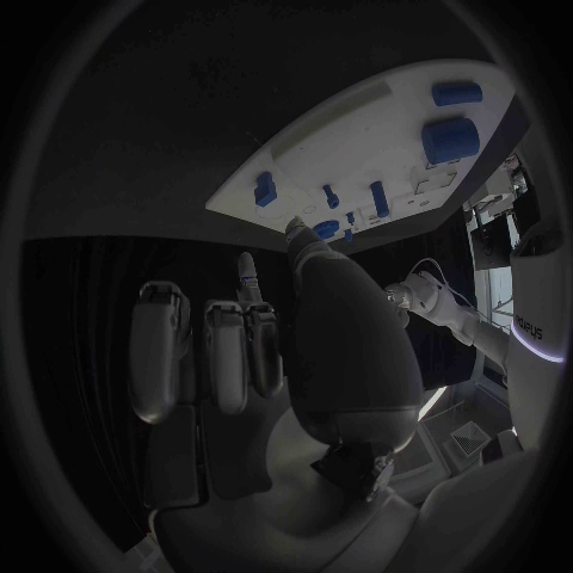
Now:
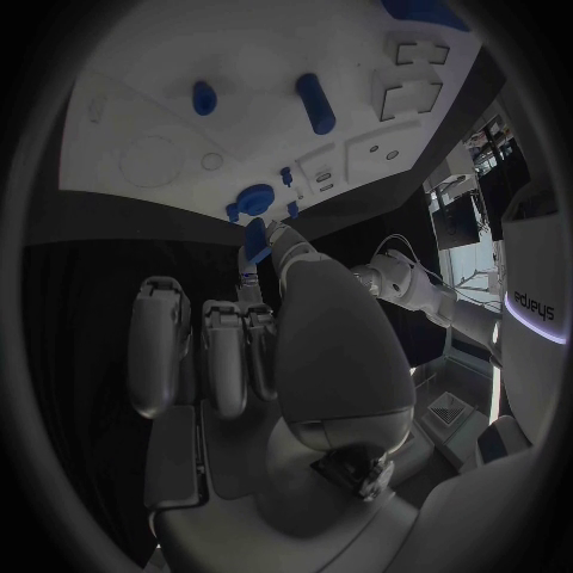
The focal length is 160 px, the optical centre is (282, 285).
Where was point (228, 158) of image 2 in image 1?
[320, 207]
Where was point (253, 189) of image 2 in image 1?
[328, 223]
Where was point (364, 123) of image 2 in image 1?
[405, 189]
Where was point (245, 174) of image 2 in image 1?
[325, 215]
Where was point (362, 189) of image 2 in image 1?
[401, 220]
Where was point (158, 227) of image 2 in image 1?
[253, 238]
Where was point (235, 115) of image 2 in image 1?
[336, 195]
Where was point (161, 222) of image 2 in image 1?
[257, 236]
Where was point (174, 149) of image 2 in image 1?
[293, 202]
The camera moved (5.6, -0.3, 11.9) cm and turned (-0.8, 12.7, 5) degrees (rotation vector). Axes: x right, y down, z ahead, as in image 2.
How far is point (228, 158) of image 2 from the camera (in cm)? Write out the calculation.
Same point in image 1: (320, 207)
Lens distortion: too large to triangulate
Depth by eye ~ 14.8 cm
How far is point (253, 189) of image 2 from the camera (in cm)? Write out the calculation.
Same point in image 1: (328, 223)
Lens distortion: too large to triangulate
Depth by eye ~ 21.4 cm
